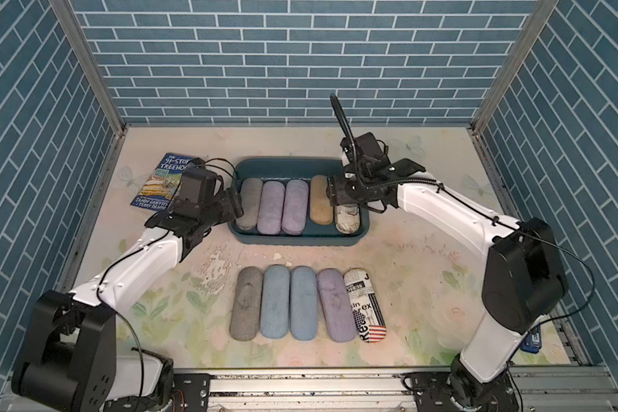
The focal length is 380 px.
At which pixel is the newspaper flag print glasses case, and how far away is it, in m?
(366, 313), 0.828 m
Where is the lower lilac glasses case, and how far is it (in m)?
(340, 324), 0.811 m
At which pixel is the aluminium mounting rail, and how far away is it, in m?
(567, 394), 0.774 m
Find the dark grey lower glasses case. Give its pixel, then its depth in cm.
(245, 315), 82.4 cm
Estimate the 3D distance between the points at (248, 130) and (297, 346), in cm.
69.1
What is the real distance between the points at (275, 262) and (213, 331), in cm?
21.1
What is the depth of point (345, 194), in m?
0.816
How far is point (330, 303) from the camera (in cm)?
84.0
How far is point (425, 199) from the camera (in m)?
0.588
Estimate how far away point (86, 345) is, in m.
0.417
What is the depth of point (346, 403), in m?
0.747
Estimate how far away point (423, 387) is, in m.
0.757
